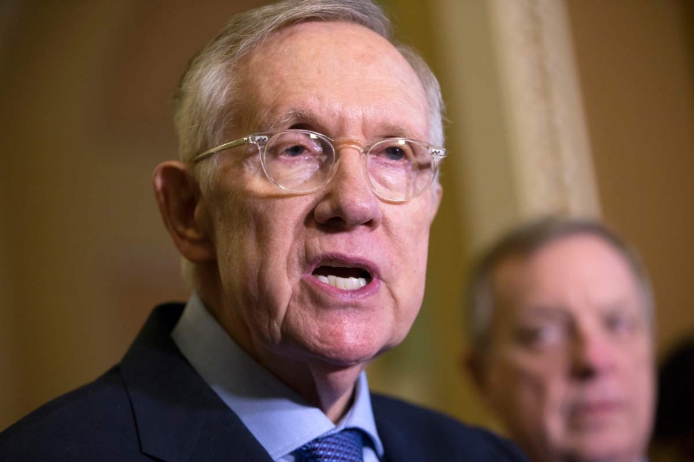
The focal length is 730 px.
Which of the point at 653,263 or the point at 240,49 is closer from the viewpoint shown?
the point at 240,49

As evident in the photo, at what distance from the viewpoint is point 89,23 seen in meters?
5.39

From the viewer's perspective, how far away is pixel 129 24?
5.40m

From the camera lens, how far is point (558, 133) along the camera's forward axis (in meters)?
4.26

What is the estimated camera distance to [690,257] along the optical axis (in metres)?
4.55

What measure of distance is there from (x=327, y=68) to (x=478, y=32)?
2.91m

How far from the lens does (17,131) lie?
5434 mm

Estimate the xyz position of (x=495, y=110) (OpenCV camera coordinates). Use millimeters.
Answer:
(866, -700, 4266)

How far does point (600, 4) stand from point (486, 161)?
1.25m

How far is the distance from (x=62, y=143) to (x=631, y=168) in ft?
13.3

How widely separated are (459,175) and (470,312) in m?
1.49

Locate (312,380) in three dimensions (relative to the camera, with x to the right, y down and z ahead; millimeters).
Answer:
(-79, 344, 1687)

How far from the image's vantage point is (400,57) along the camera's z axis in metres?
1.80

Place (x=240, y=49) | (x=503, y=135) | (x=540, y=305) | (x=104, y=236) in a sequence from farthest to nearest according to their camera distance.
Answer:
1. (x=104, y=236)
2. (x=503, y=135)
3. (x=540, y=305)
4. (x=240, y=49)

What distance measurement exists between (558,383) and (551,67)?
2279 millimetres

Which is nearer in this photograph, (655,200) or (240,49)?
(240,49)

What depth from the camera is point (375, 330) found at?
1.56 metres

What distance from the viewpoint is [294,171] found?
1.61m

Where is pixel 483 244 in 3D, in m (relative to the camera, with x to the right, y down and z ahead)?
(0.79, 0.08, 4.24)

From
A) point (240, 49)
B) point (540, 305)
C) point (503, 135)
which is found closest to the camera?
point (240, 49)

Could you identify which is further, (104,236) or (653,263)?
(104,236)

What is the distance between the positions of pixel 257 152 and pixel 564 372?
5.28 feet

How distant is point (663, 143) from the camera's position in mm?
4594
